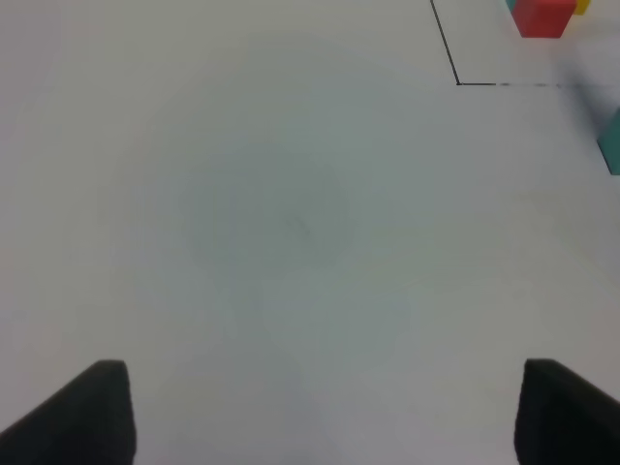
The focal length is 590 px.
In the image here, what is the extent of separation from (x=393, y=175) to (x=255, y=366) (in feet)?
0.53

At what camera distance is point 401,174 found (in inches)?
15.60

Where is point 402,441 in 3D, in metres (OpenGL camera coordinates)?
(0.047, -0.107, -0.299)

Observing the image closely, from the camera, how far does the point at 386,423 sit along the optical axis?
11.92 inches

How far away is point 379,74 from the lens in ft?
1.48

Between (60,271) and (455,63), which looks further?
(455,63)

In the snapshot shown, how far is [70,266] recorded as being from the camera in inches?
13.48

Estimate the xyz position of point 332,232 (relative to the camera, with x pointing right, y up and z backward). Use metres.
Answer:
(0.015, -0.002, -0.366)

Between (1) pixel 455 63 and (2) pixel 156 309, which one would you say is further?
(1) pixel 455 63

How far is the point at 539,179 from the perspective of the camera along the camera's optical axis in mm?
401

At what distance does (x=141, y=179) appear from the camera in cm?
38.1

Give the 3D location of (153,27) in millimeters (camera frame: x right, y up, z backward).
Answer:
(-122, 158, -465)

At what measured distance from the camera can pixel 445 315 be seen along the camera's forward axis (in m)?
0.34

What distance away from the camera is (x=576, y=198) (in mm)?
395

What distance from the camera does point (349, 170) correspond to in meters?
0.40

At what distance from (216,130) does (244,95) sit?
39mm

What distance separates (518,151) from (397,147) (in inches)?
3.35

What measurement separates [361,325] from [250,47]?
9.62 inches

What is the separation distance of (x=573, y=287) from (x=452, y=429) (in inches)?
4.75

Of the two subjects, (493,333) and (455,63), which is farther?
(455,63)

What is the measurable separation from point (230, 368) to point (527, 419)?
22.0 centimetres
